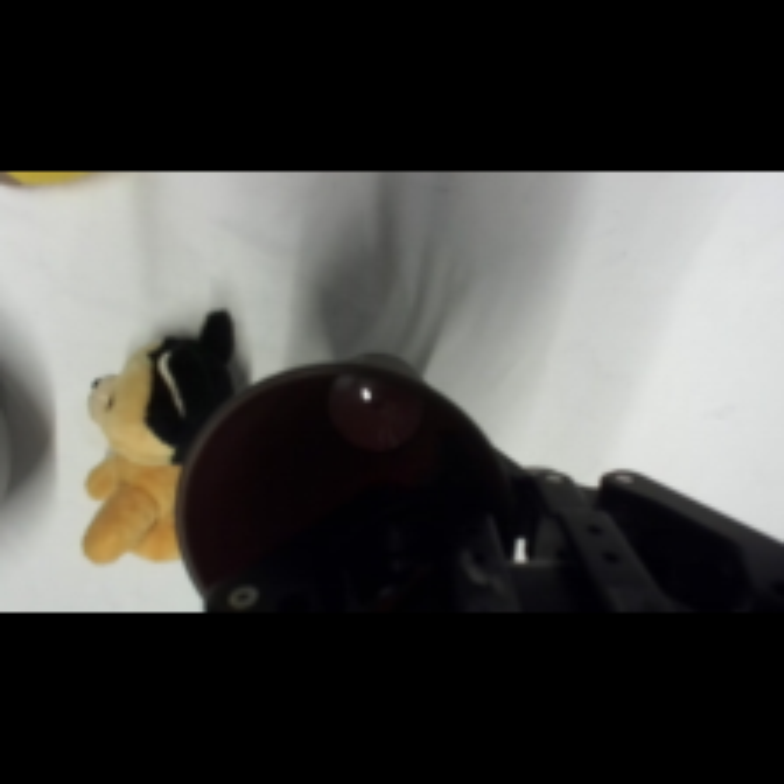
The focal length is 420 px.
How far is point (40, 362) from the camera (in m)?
0.245
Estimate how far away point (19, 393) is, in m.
0.249
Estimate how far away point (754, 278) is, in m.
0.282
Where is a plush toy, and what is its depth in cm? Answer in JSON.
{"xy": [152, 411], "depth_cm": 19.7}
